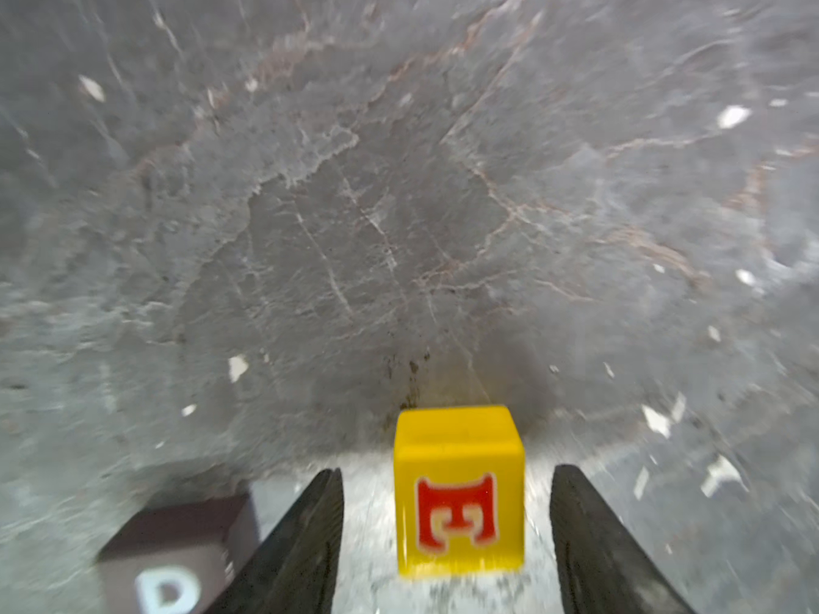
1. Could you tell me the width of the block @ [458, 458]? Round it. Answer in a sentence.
A gripper closing on the block @ [458, 458] needs an opening of about 0.03 metres.
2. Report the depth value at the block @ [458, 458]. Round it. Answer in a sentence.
Seen from the camera, the block @ [458, 458] lies at a depth of 0.09 metres.
